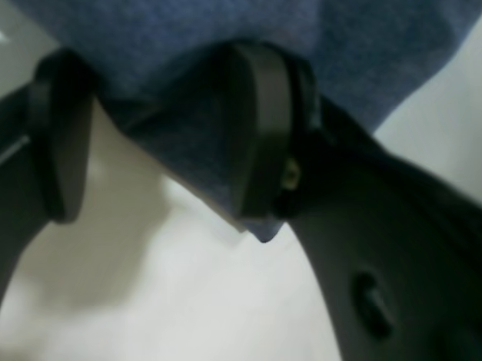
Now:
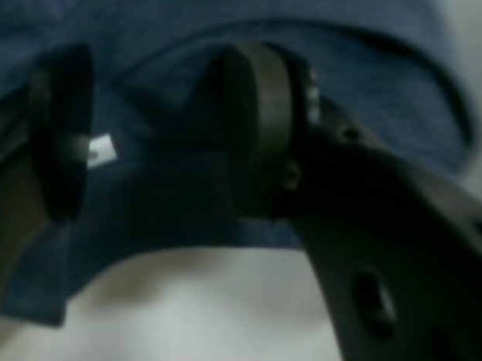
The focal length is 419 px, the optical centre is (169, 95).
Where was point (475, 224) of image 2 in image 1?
on the gripper
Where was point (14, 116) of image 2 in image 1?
on the gripper
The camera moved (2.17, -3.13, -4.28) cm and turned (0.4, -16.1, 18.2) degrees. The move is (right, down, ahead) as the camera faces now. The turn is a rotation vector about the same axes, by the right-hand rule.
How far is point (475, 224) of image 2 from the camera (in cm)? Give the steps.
Same point in image 1: it moves with the camera, so can't triangulate
Depth by eye ≈ 5.8 cm
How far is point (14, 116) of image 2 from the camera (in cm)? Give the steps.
Same point in image 1: it moves with the camera, so can't triangulate
Depth by eye ≈ 8.9 cm
